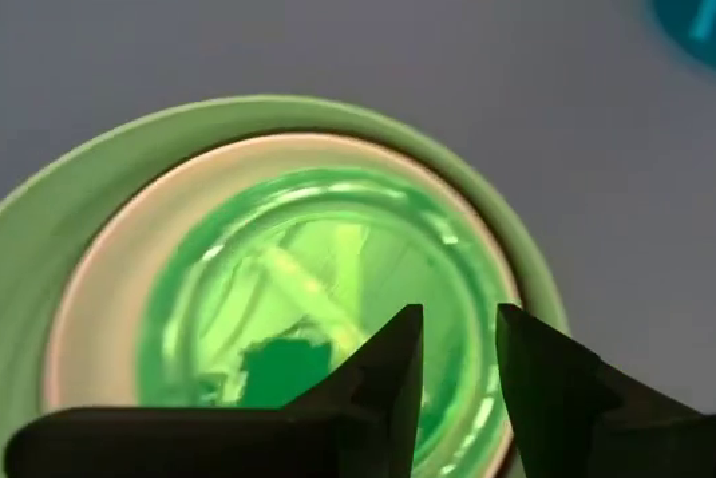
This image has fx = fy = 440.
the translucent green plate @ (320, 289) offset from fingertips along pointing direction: 8cm
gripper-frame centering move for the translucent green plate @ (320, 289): 6cm left and 3cm down
